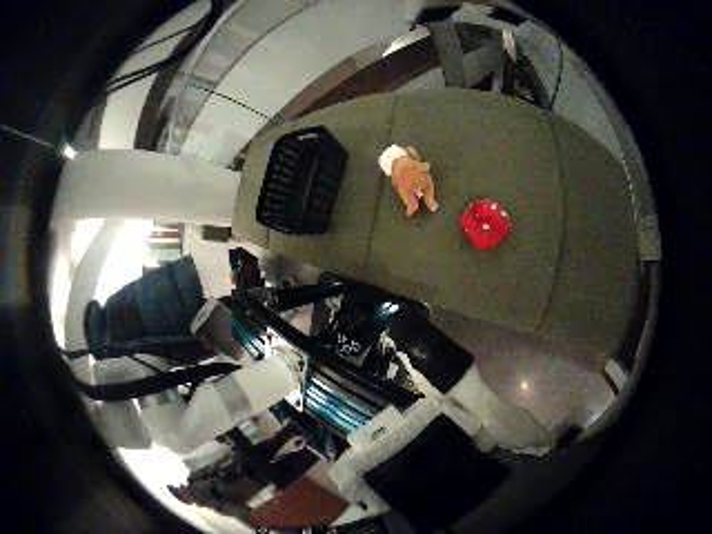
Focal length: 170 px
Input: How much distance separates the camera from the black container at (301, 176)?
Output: Approx. 662 mm.
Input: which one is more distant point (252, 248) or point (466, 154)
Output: Point (252, 248).
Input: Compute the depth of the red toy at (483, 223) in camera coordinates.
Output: Approx. 318 mm.
